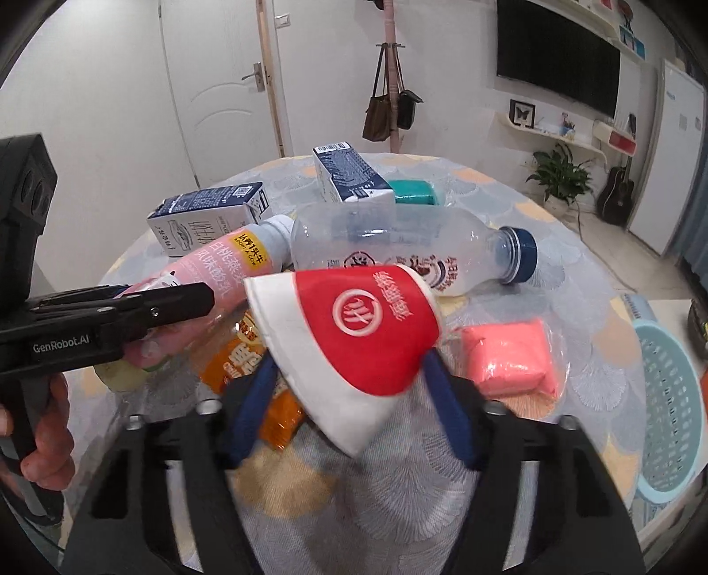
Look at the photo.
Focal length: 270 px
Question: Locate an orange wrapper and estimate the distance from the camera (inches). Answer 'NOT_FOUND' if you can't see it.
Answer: [282, 421], 4.6 in

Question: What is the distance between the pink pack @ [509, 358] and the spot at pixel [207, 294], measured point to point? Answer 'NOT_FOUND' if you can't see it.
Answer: 6.1 in

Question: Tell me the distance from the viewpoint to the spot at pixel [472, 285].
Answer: 6.5 in

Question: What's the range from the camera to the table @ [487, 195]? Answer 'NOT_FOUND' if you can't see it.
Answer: 10.3 in

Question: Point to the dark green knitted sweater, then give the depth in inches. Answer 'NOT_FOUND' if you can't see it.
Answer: NOT_FOUND

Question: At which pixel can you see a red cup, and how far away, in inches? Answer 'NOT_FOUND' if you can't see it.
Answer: [354, 336], 4.0 in

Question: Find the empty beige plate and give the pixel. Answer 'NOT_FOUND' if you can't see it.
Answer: NOT_FOUND

